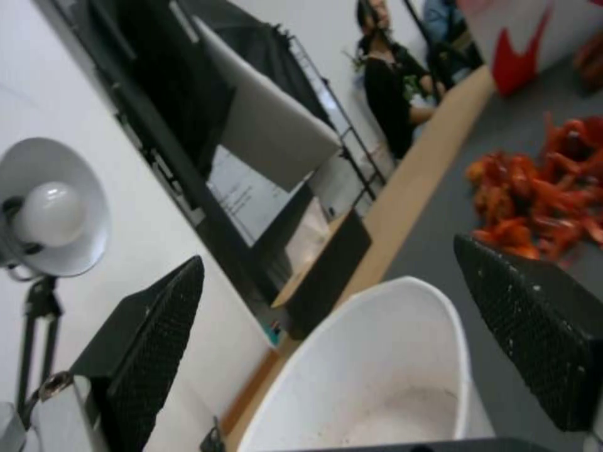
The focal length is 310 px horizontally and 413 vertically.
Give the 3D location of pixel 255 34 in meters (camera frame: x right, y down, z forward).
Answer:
(-0.157, -0.502, 1.052)

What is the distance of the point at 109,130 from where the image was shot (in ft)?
2.10

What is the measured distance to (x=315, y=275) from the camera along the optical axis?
598 millimetres

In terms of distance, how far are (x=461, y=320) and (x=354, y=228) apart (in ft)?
1.08

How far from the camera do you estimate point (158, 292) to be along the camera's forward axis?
88 mm

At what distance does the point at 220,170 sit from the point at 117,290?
6.206ft

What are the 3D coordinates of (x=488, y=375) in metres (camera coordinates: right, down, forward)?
(0.170, 0.099, 0.279)

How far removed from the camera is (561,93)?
51.2 cm

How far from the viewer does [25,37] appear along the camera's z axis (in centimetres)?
61.9

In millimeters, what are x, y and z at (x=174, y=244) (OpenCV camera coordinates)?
(-267, 24, 648)

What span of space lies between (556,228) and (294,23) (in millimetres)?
3176

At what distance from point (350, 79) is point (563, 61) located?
2840 millimetres

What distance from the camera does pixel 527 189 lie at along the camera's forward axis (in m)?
0.35

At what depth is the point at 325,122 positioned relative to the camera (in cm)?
103.6

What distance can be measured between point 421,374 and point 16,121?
783 millimetres

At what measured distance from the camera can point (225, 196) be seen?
7.931 ft

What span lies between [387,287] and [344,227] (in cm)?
34.5

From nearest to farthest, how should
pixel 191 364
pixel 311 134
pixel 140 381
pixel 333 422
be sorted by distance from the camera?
pixel 140 381
pixel 333 422
pixel 191 364
pixel 311 134

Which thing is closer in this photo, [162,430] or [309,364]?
[309,364]

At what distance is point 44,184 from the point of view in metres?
0.36

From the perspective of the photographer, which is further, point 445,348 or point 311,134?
point 311,134

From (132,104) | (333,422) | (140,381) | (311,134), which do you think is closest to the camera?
(140,381)

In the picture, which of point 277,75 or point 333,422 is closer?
point 333,422
